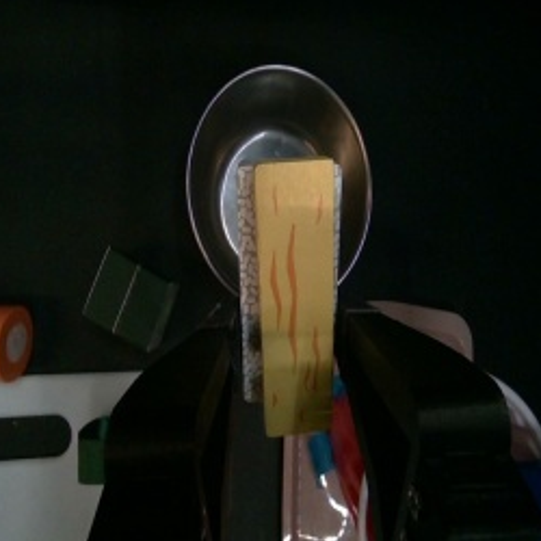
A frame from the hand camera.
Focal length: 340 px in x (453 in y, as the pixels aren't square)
Determine the distance from the small shiny metal bowl seen at (x=247, y=126) to pixel (x=81, y=152). Answer in cm. 12.1
Which has more distance from the camera: pixel (x=433, y=117) or the small shiny metal bowl seen at (x=247, y=126)? pixel (x=433, y=117)
Looking at this photo, what's the depth of pixel (x=81, y=152)? Answer in cm. 24.3
